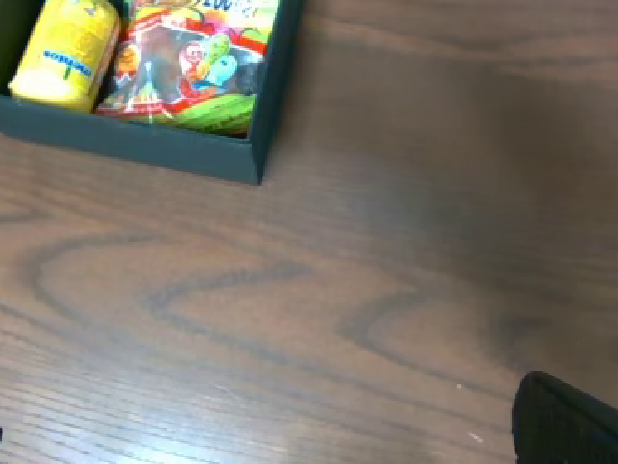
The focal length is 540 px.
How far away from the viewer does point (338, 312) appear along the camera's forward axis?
0.374 meters

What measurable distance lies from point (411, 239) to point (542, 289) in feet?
0.301

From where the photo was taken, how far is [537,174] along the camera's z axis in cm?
40.4

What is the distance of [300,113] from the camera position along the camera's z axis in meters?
0.407

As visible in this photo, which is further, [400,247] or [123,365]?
[400,247]

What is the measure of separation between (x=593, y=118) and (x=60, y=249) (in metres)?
0.401

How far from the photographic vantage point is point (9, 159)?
15.29 inches

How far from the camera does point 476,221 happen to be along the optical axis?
15.49 inches

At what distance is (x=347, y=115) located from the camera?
1.341ft

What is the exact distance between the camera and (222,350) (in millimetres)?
364

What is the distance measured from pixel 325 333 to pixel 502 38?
264 millimetres

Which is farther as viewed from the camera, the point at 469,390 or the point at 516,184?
the point at 516,184

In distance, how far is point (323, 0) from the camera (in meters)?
0.431

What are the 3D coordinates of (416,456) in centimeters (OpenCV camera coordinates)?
(6.7, 14.3, 35.6)

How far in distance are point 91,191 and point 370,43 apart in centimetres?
24.2

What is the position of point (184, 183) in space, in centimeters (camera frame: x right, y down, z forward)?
(-9.2, -3.6, 39.0)

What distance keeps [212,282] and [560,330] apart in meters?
0.235

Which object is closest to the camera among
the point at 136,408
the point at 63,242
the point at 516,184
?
the point at 136,408

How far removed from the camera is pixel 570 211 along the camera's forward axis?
1.306 ft

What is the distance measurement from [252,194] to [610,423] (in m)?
0.328

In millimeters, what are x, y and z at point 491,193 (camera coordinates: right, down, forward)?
(128, -28, 399)

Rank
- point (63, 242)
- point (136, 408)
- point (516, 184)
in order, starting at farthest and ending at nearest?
point (516, 184), point (63, 242), point (136, 408)

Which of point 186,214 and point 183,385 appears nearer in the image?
point 183,385
